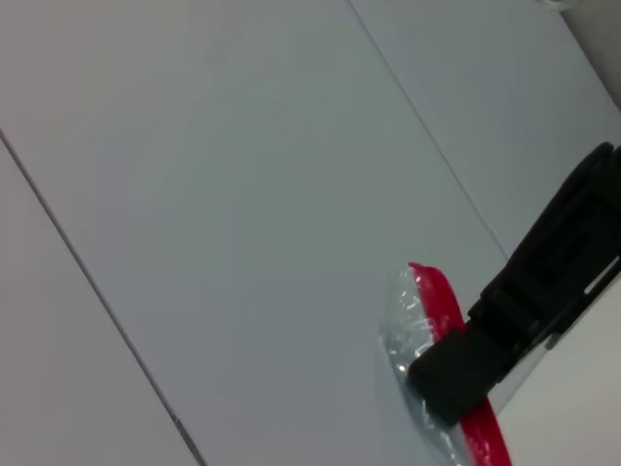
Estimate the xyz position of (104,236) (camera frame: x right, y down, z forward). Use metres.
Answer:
(-0.119, 0.002, 0.449)

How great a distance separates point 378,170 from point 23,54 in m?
0.291

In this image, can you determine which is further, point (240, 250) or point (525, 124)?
point (525, 124)

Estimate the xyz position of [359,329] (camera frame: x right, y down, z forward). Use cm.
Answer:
(3.5, 7.0, 56.4)

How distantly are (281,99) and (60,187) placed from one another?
0.197m

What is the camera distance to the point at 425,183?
2.183 ft

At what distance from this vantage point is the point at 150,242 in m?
0.469

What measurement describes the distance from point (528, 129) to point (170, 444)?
51.3cm

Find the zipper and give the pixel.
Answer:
(485, 446)

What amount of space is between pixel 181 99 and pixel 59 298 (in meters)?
0.164

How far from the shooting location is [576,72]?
2.935ft

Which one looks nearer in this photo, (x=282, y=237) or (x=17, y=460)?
(x=17, y=460)

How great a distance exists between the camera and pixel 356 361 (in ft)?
1.815

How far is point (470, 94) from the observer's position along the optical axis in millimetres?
749

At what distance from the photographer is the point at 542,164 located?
793 mm

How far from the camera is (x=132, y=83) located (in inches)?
19.43

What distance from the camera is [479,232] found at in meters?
0.694

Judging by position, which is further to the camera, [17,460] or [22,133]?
[22,133]
